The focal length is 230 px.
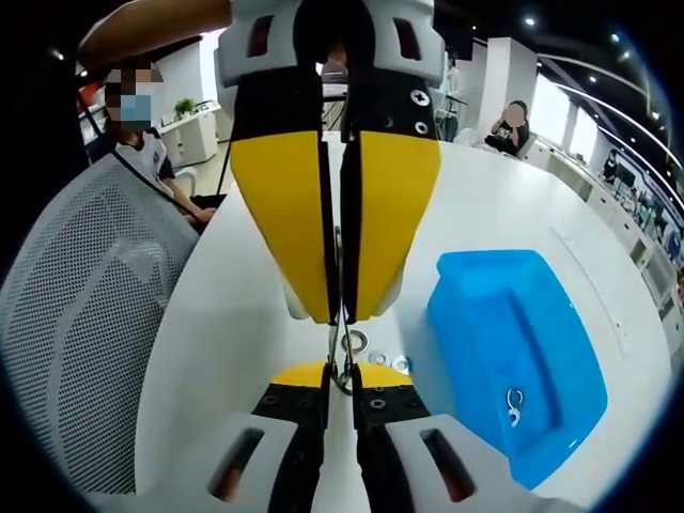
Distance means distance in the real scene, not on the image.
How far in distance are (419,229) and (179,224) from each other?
0.282m

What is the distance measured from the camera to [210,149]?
251.8 cm

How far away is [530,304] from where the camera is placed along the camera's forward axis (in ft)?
0.513

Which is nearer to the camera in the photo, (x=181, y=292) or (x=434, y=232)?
(x=181, y=292)

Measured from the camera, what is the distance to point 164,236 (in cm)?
19.1

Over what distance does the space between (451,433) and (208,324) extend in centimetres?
17.9

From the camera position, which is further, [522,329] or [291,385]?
[522,329]

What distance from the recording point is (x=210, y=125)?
7.788 ft

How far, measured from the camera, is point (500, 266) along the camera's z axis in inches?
6.20

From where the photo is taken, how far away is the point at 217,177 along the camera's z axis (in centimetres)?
205.9

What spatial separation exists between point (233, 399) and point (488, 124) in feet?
14.566

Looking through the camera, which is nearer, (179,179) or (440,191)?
(440,191)

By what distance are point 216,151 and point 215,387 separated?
3591mm

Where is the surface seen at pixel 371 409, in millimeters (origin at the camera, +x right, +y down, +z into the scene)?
(10, 51, 65)

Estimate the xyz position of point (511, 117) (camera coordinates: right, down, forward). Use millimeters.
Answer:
(1575, -1354, 1352)

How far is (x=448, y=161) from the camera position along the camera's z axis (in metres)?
0.447

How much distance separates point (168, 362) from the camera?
0.126 m

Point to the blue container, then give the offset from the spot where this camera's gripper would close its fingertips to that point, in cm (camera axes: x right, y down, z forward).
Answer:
(486, 310), offset (12.3, -1.8, 4.4)
